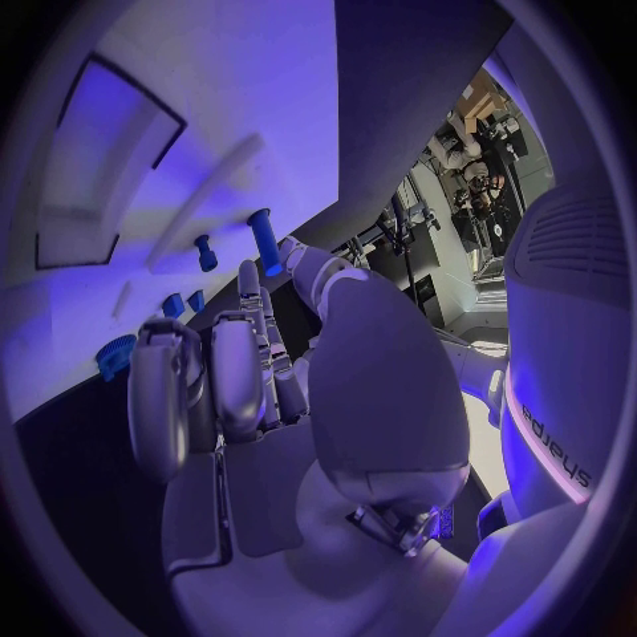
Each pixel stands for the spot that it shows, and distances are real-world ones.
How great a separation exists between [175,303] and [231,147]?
5.45 inches

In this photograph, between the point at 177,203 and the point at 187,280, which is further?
the point at 187,280

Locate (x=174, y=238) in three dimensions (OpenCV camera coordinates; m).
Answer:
(-0.092, -0.043, 0.093)

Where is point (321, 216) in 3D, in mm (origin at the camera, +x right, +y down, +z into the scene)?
(13, -131, 271)

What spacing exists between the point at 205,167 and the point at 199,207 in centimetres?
2.2

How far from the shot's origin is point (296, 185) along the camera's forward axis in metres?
0.139

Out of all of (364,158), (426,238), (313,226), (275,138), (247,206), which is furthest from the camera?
(426,238)

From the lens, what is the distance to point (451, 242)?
2.413 metres

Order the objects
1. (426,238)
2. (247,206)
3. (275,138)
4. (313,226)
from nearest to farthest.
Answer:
1. (275,138)
2. (247,206)
3. (313,226)
4. (426,238)

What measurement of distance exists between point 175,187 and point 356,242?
127.8 centimetres

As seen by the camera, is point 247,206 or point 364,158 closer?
point 247,206

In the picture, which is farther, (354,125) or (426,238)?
(426,238)

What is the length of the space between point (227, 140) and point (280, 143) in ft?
0.116

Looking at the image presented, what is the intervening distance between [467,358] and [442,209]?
3.148 metres

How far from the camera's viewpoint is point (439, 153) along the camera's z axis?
57.69 inches

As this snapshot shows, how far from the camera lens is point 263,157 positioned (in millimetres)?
88

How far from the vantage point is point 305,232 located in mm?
291

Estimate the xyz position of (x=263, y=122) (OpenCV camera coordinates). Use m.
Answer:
(-0.026, -0.080, 0.069)

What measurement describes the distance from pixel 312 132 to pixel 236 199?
0.062m

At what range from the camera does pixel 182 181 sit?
0.223 feet

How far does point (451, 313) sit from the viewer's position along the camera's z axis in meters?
2.611

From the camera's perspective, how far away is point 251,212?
129 millimetres

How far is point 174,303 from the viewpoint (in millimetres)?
149
